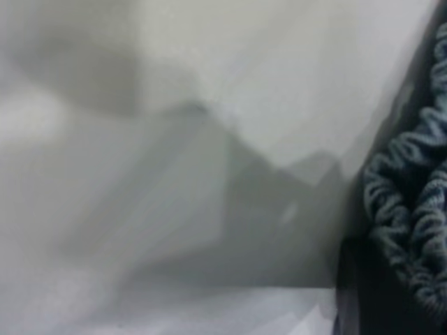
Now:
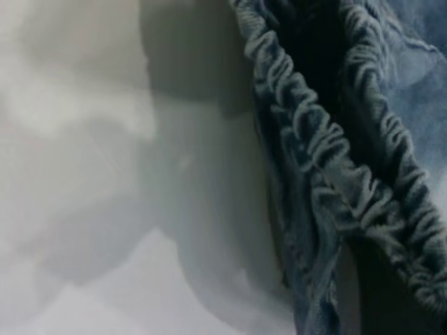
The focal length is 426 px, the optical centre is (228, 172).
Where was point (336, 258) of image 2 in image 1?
moved
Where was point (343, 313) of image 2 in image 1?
on the gripper
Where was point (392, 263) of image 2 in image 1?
on the gripper
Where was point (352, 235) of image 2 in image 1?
moved
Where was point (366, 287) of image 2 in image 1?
on the gripper
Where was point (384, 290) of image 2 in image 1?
on the gripper
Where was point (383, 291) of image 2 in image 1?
on the gripper
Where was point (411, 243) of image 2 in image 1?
moved
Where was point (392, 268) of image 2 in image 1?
on the gripper
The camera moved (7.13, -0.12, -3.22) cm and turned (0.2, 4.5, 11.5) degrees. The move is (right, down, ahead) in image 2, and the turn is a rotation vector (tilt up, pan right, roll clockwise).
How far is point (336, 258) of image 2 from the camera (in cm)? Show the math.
In image 1: it moved, so can't triangulate
Estimated depth ~ 12.9 cm
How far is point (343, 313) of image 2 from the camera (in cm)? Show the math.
In image 1: it moves with the camera, so can't triangulate
Estimated depth ~ 12.0 cm
